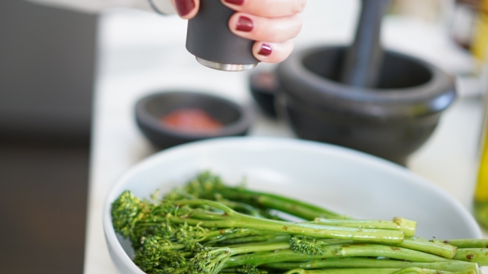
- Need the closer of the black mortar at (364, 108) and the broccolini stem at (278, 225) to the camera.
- The broccolini stem is closer.
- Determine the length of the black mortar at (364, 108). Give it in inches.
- Roughly 4.9 inches at its longest.
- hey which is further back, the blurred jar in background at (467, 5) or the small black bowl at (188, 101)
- The blurred jar in background is farther.
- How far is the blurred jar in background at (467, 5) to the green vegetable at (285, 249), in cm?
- About 48.0 centimeters.
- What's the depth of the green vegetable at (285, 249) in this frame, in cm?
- It's about 50.5 centimeters away.
